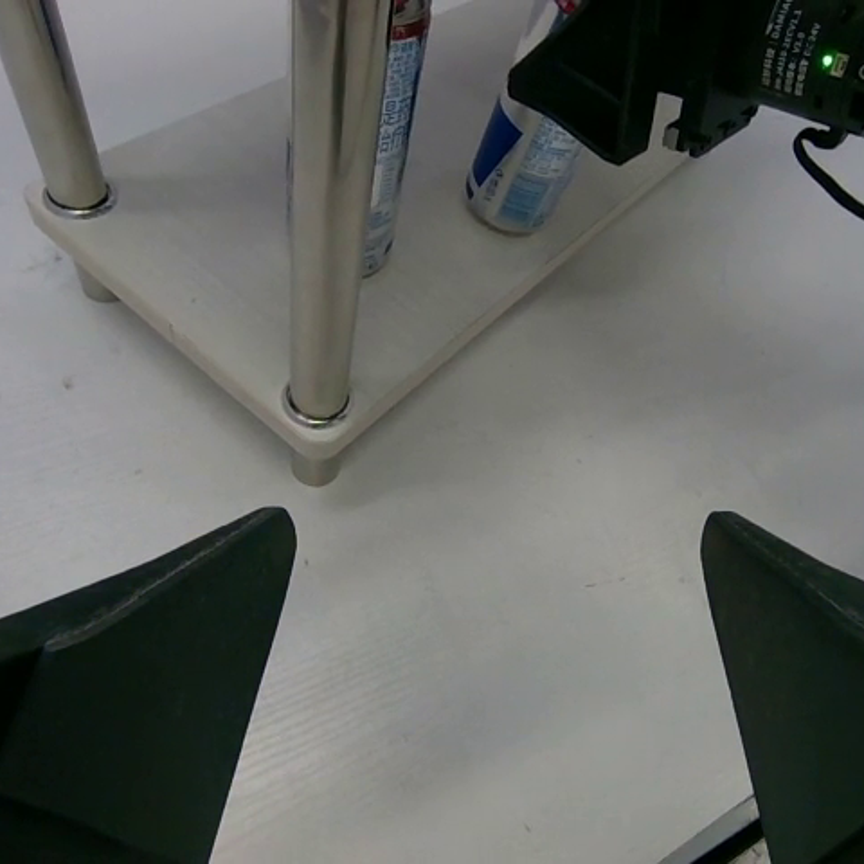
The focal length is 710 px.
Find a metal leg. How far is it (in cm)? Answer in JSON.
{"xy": [29, 35], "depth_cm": 24.3}
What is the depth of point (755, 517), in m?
0.42
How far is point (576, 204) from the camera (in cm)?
42.3
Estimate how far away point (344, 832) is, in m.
0.28
